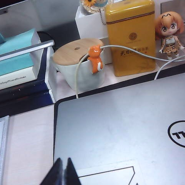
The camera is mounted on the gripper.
Report the horizontal and vertical correction that brings the gripper in line with the figurine at column 170, row 32. Report lengths in centimeters. Roughly is fine. 17cm right and 0cm up
Would a 20cm advance of the TCP along its approach vector fall short of the yellow tin at column 130, row 38? Return a boolean. true
how far forward must the claw go to be level with the lidded mug at column 81, row 66
Report lengths in centimeters. Roughly is fine. approximately 23cm
How deep is the closed laptop at column 130, row 127 relative to the fingertips, in the gripper's pointing direction? Report lengths in centimeters. Roughly is fine. approximately 11cm
How far to the side of the end effector does the yellow tin at column 130, row 38 lie? Report lengths in centimeters. Roughly is fine. 9cm right
The closed laptop at column 130, row 127, left of the hand or right of it? right
